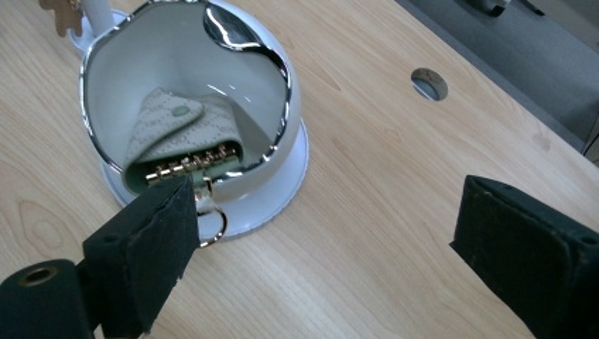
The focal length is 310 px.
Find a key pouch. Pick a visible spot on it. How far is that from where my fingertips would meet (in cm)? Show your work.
Where the fingertips would meet: at (323, 187), depth ≈ 11.2 cm
Key pouch: at (185, 139), depth ≈ 16.5 cm
Ahead = object depth - fingertip depth = 16.5 - 11.2 = 5.3 cm
Right of the fingertips ≈ -7.0 cm
Down from the fingertips ≈ -2.3 cm
Total distance = √(ahead² + right² + down²) = √(5.3² + (-7.0)² + (-2.3)²) = 9.1 cm
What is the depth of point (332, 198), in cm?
27.4
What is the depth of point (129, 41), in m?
0.201
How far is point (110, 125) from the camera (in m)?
0.196
